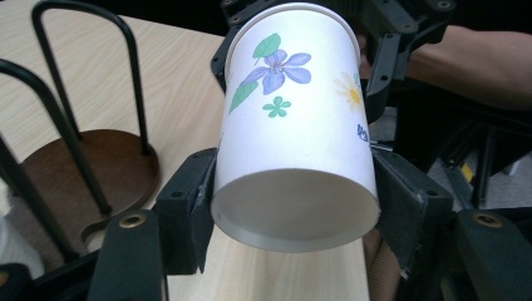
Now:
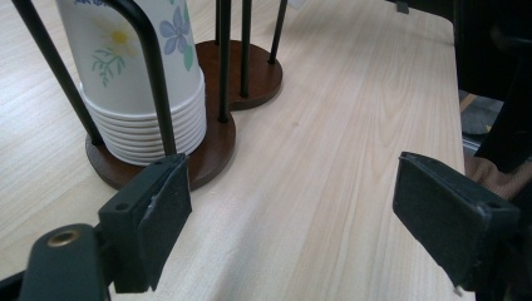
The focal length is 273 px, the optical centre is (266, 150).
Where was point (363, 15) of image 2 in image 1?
hidden
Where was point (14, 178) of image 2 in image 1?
out of view
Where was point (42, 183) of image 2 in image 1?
out of view
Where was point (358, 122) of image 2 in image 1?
hidden
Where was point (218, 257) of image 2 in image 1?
out of view
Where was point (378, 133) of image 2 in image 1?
hidden
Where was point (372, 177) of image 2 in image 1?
[265, 284]
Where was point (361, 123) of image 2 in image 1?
hidden
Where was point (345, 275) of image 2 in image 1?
out of view
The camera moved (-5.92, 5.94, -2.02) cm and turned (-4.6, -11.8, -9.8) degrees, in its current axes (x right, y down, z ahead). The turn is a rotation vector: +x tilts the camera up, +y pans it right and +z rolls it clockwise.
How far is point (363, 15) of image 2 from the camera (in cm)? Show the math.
Match in image 1: hidden, so can't triangulate
Estimated depth ~ 42.6 cm
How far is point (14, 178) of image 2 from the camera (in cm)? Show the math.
Match in image 1: out of view, so can't triangulate
Estimated depth ~ 17.8 cm
